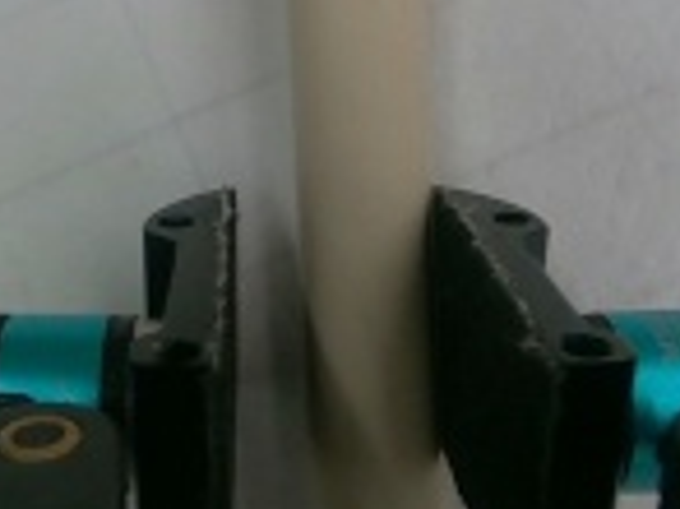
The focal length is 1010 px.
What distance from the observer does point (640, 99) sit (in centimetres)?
11.6

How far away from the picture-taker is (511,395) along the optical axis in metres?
0.077

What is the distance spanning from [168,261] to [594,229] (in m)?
0.051

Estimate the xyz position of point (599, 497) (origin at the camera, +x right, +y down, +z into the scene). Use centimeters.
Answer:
(1.8, 1.7, 7.2)

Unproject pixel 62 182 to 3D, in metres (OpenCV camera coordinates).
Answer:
(-0.032, -0.008, 0.114)

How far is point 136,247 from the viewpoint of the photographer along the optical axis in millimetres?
113

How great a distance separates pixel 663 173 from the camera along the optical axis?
0.115 meters

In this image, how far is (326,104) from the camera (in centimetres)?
9.8

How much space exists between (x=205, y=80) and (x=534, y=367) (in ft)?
0.194

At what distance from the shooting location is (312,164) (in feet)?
0.320

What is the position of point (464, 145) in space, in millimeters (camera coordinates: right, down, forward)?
(13, -12, 112)

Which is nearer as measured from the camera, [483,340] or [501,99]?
[483,340]

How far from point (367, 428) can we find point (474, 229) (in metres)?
0.021

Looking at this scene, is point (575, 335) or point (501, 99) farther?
point (501, 99)

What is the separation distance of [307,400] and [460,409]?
0.055 feet

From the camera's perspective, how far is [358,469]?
0.092 meters

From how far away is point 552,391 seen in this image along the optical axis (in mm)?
70

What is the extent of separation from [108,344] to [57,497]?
19 millimetres

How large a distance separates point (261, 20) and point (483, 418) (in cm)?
5.7

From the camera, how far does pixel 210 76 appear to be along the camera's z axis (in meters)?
0.115

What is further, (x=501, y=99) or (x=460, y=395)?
(x=501, y=99)
